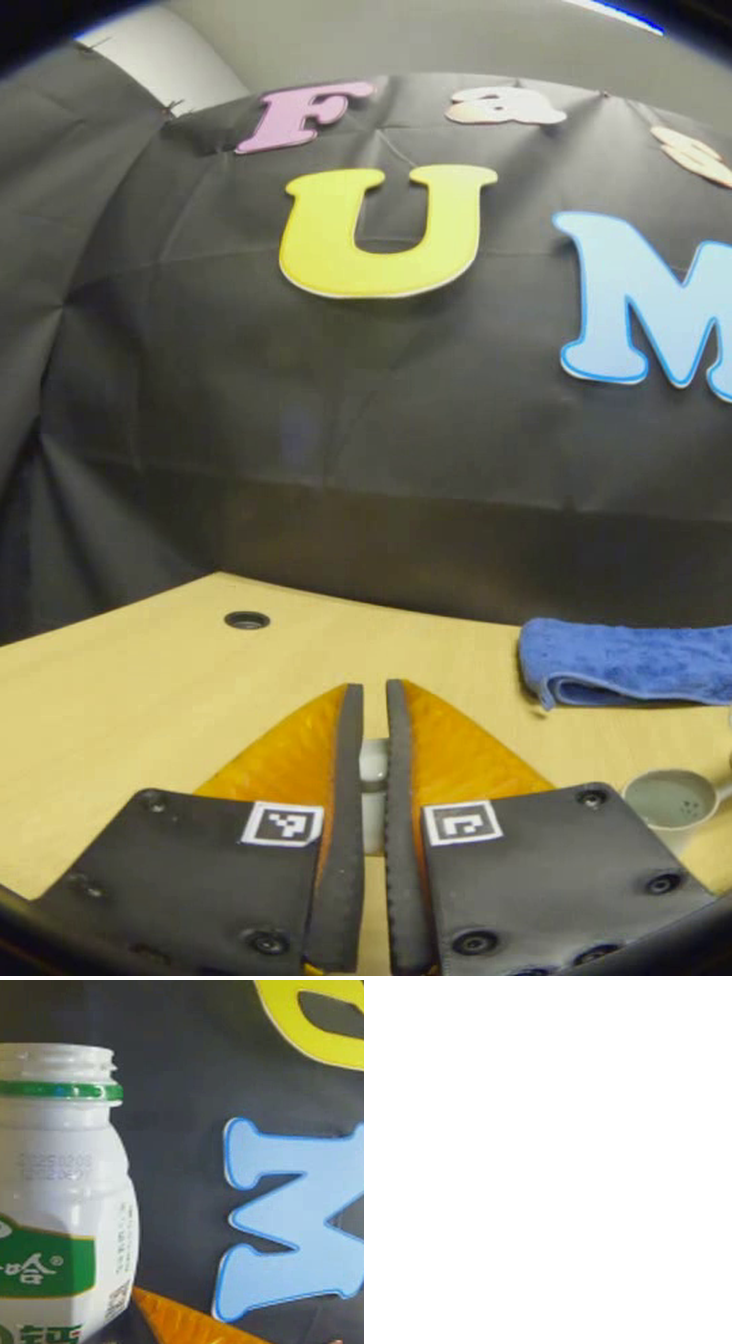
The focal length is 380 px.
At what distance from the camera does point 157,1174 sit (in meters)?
0.532

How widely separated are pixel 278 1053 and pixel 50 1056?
1.916 ft

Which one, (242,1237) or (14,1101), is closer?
(14,1101)

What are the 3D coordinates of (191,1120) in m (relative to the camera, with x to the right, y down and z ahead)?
(0.016, -0.068, 0.557)

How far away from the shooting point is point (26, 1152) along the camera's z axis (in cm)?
9.0

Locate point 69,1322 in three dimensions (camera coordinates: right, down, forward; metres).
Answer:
(-0.029, 0.054, 0.099)

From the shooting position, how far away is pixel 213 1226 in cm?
56.0

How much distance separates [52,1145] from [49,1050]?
0.095 ft

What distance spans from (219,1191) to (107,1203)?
0.469m

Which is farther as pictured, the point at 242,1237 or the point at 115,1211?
the point at 242,1237

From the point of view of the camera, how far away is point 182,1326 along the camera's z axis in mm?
118

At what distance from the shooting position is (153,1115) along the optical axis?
1.758ft

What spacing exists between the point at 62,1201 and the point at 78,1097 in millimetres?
31

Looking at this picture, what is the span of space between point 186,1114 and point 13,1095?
1.553 ft

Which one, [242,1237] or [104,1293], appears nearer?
[104,1293]

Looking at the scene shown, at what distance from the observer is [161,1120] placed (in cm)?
53.9

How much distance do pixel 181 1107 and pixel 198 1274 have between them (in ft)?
0.908

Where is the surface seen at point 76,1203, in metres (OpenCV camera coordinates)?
(-0.027, 0.012, 0.094)

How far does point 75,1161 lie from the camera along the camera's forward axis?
0.314 ft

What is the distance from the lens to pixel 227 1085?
0.578 m

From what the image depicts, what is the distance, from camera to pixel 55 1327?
0.097 m
